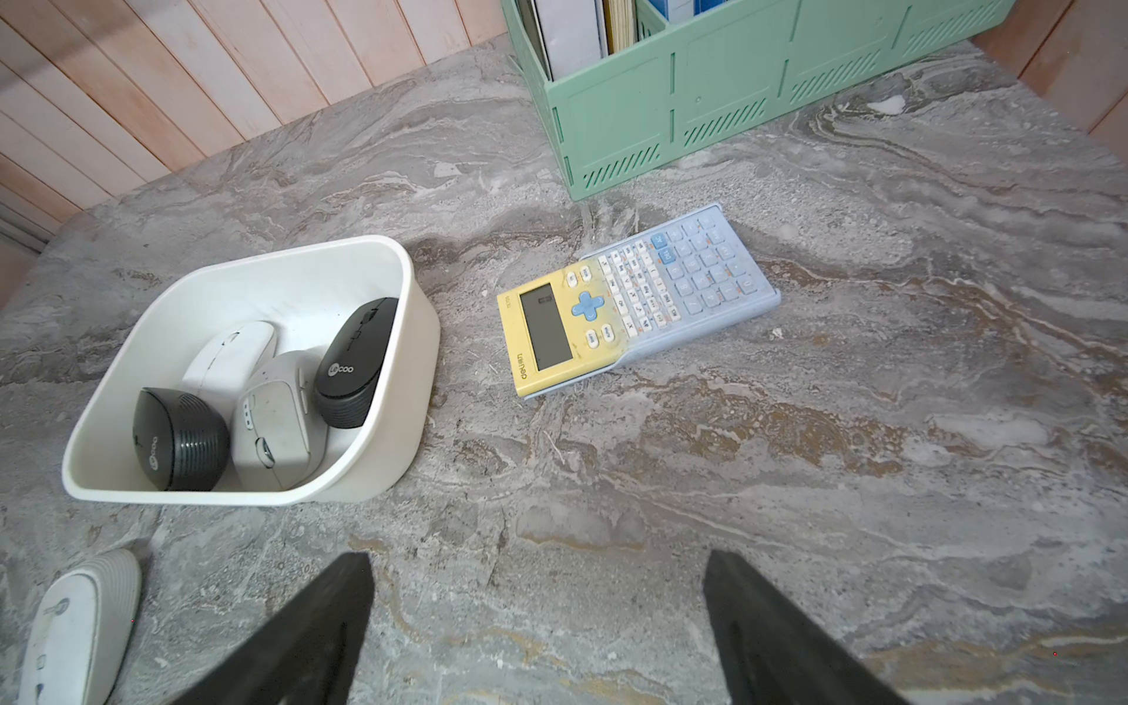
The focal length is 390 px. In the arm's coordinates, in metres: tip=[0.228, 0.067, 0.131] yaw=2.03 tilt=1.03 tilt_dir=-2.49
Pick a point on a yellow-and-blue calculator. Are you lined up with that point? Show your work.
Yellow-and-blue calculator: pixel (675, 282)
Where the gripper would land if it went straight down: (618, 587)
Offset right in the image ~ 0.053 m
Offset up in the image ~ 0.156 m
Image right, in the arm's axes = (cos(yaw), sin(yaw)) = (cos(2.03), sin(2.03)) = (-0.443, 0.896)
Image up, in the arm's axes = (-sin(yaw), cos(yaw)) = (-0.896, -0.443)
Move = offset right * image right + offset up * image up = 0.053 * (-0.443, 0.896) + 0.156 * (-0.896, -0.443) = (-0.163, -0.022) m
Target = tip + move = (0.228, 0.067) + (-0.163, -0.022) = (0.065, 0.045) m
Distance to move = sqrt((-0.163)**2 + (-0.022)**2) = 0.164 m
Lined up (within 0.02 m)? 0.164 >= 0.02, so no
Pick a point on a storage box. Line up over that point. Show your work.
Storage box: pixel (714, 74)
Where the gripper would land if it went straight down: (618, 587)
Offset right in the image ~ 0.099 m
Offset up in the image ~ 0.284 m
Image right, in the arm's axes = (cos(yaw), sin(yaw)) = (cos(2.03), sin(2.03)) = (-0.443, 0.896)
Image up, in the arm's axes = (-sin(yaw), cos(yaw)) = (-0.896, -0.443)
Move = offset right * image right + offset up * image up = 0.099 * (-0.443, 0.896) + 0.284 * (-0.896, -0.443) = (-0.298, -0.037) m
Target = tip + move = (0.228, 0.067) + (-0.298, -0.037) = (-0.070, 0.030) m
Distance to move = sqrt((-0.298)**2 + (-0.037)**2) = 0.300 m
Lined up before the move (within 0.02 m)? 0.300 >= 0.02, so no
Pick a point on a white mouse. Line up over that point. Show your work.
White mouse: pixel (279, 432)
Where the gripper would land if it went straight down: (618, 587)
Offset right in the image ~ -0.207 m
Offset up in the image ~ 0.080 m
Image right, in the arm's axes = (cos(yaw), sin(yaw)) = (cos(2.03), sin(2.03)) = (-0.443, 0.896)
Image up, in the arm's axes = (-sin(yaw), cos(yaw)) = (-0.896, -0.443)
Move = offset right * image right + offset up * image up = -0.207 * (-0.443, 0.896) + 0.080 * (-0.896, -0.443) = (0.020, -0.221) m
Target = tip + move = (0.228, 0.067) + (0.020, -0.221) = (0.248, -0.154) m
Distance to move = sqrt(0.020**2 + (-0.221)**2) = 0.222 m
Lined up before the move (within 0.02 m)? 0.222 >= 0.02, so no
